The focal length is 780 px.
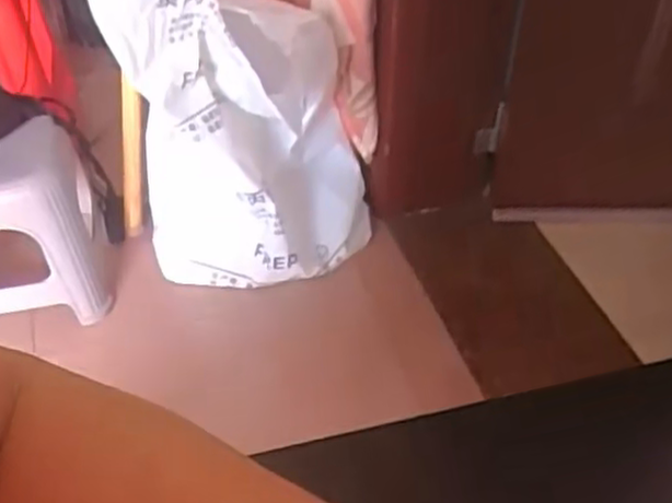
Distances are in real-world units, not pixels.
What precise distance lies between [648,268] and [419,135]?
568mm

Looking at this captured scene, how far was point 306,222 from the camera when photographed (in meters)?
1.379

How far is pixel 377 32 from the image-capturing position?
1.329 m

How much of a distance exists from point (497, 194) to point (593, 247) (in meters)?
0.236

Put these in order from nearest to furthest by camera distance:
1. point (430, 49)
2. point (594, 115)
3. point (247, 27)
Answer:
point (247, 27) → point (430, 49) → point (594, 115)

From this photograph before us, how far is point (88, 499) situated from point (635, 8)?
56.25 inches

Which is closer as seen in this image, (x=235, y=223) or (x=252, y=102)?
(x=252, y=102)

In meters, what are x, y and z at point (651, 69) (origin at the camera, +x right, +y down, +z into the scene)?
(0.546, -0.317, 1.389)

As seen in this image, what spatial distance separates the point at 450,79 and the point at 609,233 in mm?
492

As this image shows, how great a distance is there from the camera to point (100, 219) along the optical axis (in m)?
1.511

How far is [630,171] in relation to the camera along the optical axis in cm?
156.2

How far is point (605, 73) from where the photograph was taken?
58.68 inches

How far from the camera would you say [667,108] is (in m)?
1.444

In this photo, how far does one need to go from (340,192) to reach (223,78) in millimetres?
380

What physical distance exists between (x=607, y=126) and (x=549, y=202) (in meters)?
0.191

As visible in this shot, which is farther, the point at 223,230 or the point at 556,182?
the point at 556,182

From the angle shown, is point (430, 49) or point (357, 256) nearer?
point (430, 49)

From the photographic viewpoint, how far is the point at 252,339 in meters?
1.542

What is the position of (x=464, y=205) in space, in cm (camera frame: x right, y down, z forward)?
(26.6, -9.7, 164.6)

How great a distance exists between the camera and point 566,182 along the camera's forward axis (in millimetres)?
1598

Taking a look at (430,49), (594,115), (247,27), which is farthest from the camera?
(594,115)

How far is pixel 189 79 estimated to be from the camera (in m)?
1.221

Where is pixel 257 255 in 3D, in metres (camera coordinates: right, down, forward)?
(-0.144, 0.007, 1.432)
